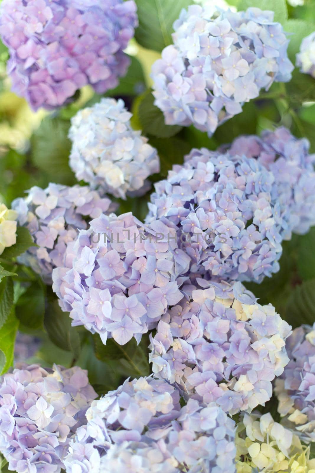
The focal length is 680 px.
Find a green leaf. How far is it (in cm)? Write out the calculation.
Position in the image: (52, 151)
Edges: (47, 117), (59, 183)
Apparent size = sqrt((59 - 47)**2 + (183 - 117)**2) = 67 px
Actual size ~ 9.2 cm
Distance from the camera = focal length * actual size / apparent size = 680 * 9.2 / 67 = 93.4 cm
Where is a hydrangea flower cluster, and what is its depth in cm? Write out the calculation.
Position in the image: (221, 347)
Edges: (151, 335), (286, 362)
Apparent size = sqrt((286 - 151)**2 + (362 - 335)**2) = 138 px
Actual size ~ 13.7 cm
Distance from the camera = focal length * actual size / apparent size = 680 * 13.7 / 138 = 67.5 cm
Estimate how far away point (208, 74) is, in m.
0.743
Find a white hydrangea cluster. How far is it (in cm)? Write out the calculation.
Position in the image: (110, 150)
Edges: (83, 109), (140, 194)
Apparent size = sqrt((140 - 83)**2 + (194 - 109)**2) = 102 px
Actual size ~ 11.8 cm
Distance from the camera = focal length * actual size / apparent size = 680 * 11.8 / 102 = 78.7 cm
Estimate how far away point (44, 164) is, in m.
0.935
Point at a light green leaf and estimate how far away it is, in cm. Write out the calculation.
Position in the image: (154, 119)
Edges: (141, 100), (168, 137)
Apparent size = sqrt((168 - 141)**2 + (137 - 100)**2) = 46 px
Actual size ~ 5.8 cm
Distance from the camera = focal length * actual size / apparent size = 680 * 5.8 / 46 = 85.7 cm
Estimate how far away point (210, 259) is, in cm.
70.4
